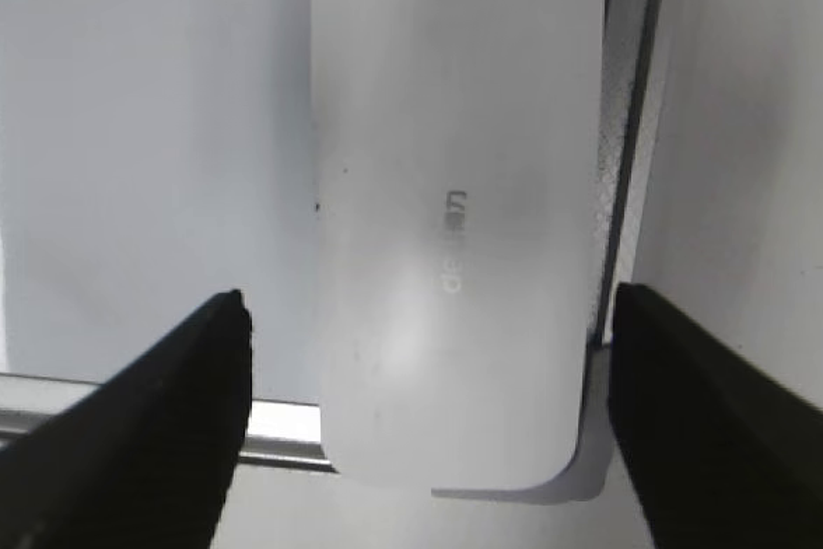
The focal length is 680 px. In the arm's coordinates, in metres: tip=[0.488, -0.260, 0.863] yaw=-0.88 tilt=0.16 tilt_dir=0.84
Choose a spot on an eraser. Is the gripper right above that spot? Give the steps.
Eraser: pixel (458, 202)
Going straight down, the gripper lands at: (428, 279)
Error right in the image ≈ 0.007 m
Error up in the image ≈ 0.016 m
Image right, in the arm's axes = (cos(yaw), sin(yaw)) = (cos(-0.88), sin(-0.88)) = (0.637, -0.771)
Image up, in the arm's axes = (-sin(yaw), cos(yaw)) = (0.771, 0.637)
Move = error right × image right + error up × image up = 0.007 × (0.637, -0.771) + 0.016 × (0.771, 0.637) = (0.017, 0.005) m
New position = tip + move = (0.488, -0.260) + (0.017, 0.005) = (0.505, -0.255) m
Distance to move = √(0.017² + 0.005²) = 0.018 m
Lined up (within 0.02 m)? 0.018 < 0.02, so yes
